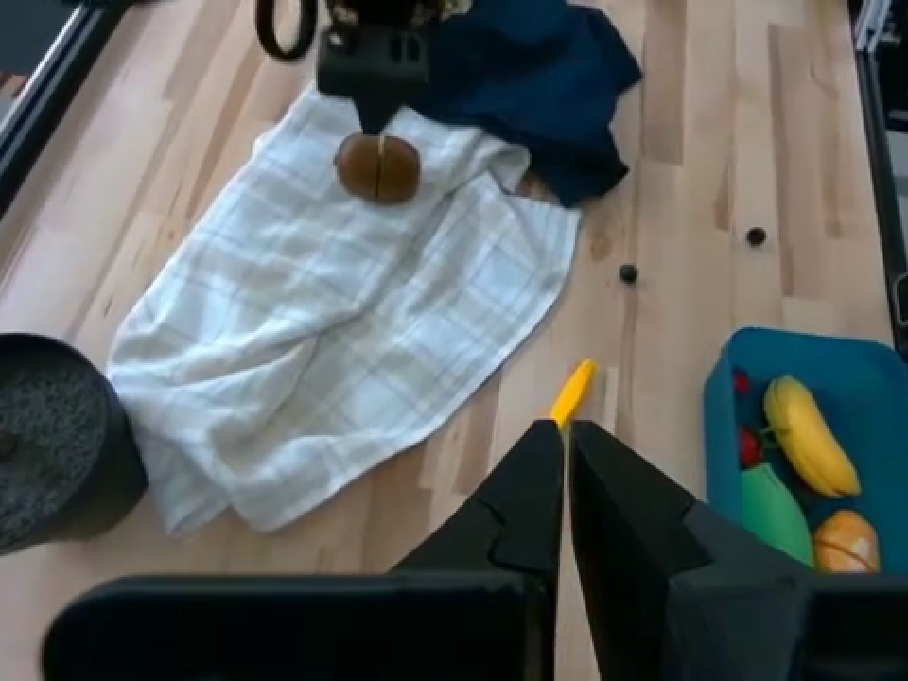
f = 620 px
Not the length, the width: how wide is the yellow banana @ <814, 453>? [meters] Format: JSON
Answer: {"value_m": 0.034}
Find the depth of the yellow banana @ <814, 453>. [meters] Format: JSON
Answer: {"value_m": 0.423}
